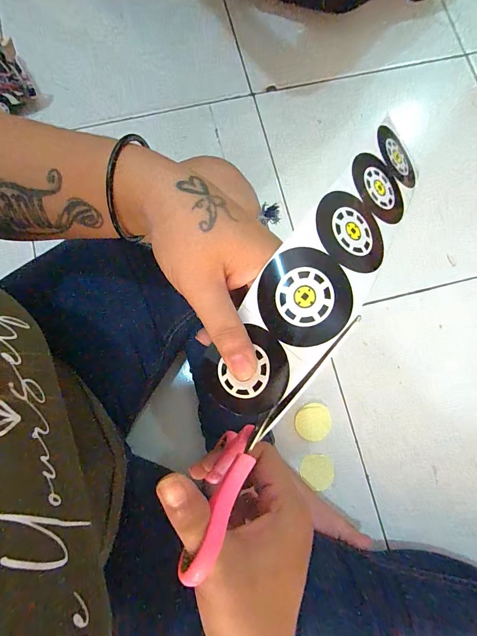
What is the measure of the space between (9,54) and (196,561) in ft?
2.132

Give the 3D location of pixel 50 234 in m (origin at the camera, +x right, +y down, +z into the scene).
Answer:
(-0.137, -0.061, 0.240)

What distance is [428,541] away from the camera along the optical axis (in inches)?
17.62

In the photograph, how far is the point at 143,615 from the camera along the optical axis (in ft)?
0.966

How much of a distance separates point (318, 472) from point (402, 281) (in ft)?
1.027

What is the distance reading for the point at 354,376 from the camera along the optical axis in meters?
0.491

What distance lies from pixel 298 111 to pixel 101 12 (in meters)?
0.452

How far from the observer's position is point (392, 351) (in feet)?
1.626

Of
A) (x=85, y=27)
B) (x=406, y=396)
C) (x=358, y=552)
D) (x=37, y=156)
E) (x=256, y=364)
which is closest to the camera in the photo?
(x=256, y=364)

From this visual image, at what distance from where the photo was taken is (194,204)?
158 mm

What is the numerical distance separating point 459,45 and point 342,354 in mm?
626

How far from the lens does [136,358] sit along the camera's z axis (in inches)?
14.67

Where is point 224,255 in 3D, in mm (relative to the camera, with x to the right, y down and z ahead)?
(-7, -30, 158)

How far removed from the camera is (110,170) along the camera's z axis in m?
0.182

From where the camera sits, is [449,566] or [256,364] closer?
[256,364]

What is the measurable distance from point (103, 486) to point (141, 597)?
11.7cm

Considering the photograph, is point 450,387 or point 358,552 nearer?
point 358,552

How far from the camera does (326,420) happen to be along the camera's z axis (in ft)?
1.527

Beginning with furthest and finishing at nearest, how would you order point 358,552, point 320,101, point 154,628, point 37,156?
1. point 320,101
2. point 358,552
3. point 154,628
4. point 37,156

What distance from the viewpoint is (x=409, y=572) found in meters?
0.378

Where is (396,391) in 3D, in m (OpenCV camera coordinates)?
(0.235, 0.109, 0.488)

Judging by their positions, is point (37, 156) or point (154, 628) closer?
point (37, 156)

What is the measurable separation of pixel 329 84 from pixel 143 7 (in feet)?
1.314
